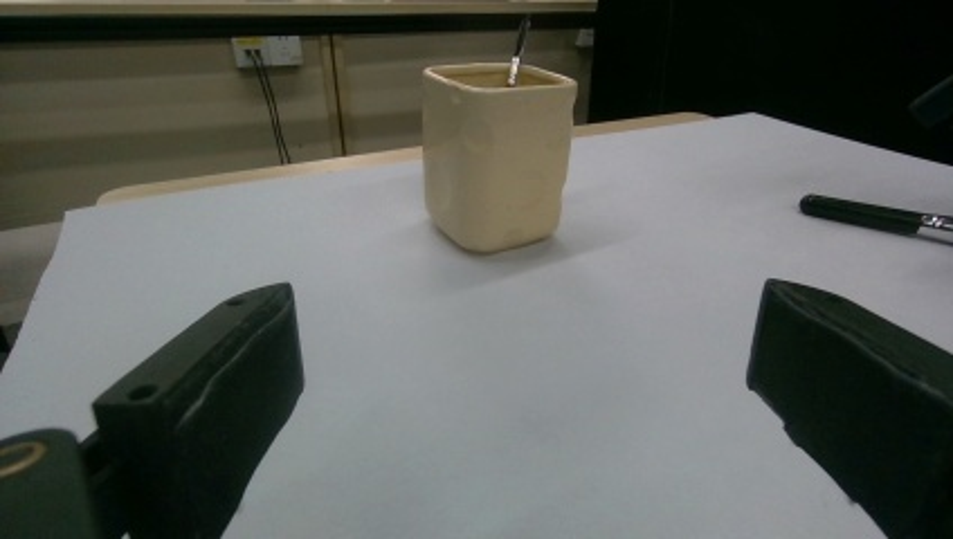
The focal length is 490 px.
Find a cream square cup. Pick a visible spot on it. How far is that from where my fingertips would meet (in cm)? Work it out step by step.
Where the fingertips would meet: at (519, 301), depth ≈ 11.4 cm
Cream square cup: at (497, 129), depth ≈ 27.9 cm
Ahead = object depth − fingertip depth = 27.9 − 11.4 = 16.5 cm
Right of the fingertips ≈ 0.2 cm
Down from the fingertips ≈ -8.8 cm
Distance = √(ahead² + right² + down²) = √(16.5² + 0.2² + (-8.8)²) = 18.7 cm
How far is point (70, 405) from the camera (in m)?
0.212
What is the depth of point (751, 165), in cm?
50.5
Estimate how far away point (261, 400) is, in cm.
7.7
